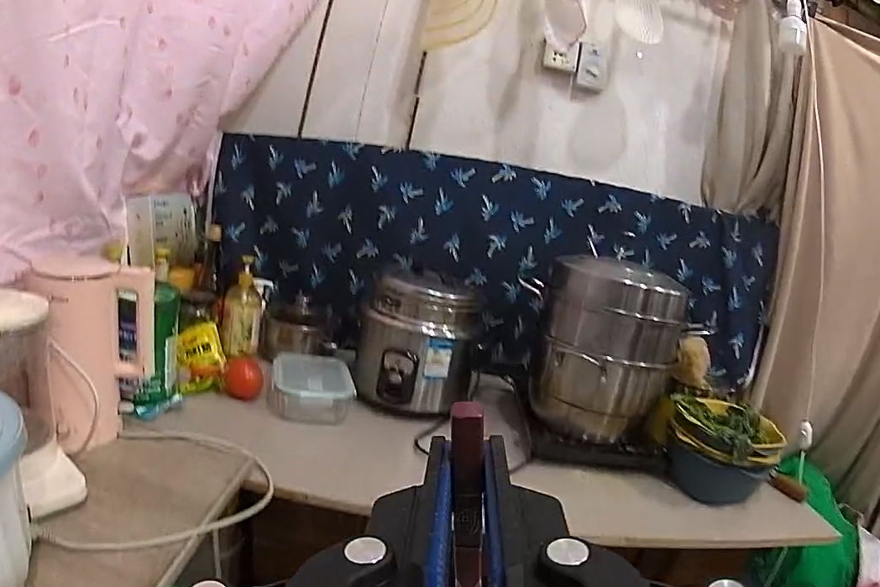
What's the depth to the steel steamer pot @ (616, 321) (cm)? About 86.9 cm.
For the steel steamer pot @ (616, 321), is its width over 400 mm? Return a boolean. False
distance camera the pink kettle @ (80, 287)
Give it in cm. About 51.6 cm.
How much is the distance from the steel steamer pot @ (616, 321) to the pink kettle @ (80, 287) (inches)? About 32.5 in.
